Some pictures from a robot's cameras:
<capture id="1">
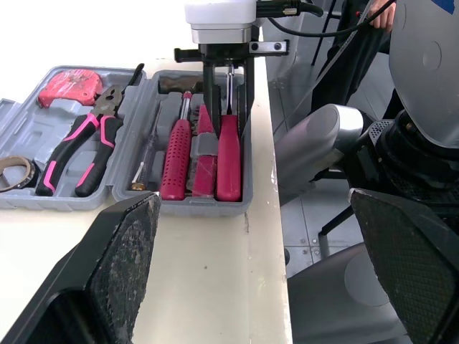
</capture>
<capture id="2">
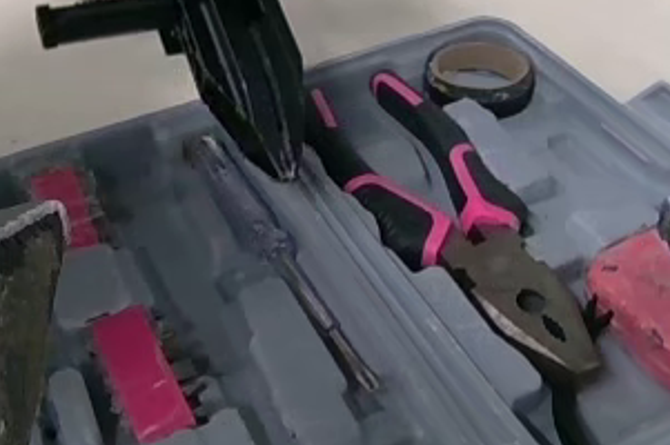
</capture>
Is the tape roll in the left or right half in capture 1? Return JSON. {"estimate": "left"}
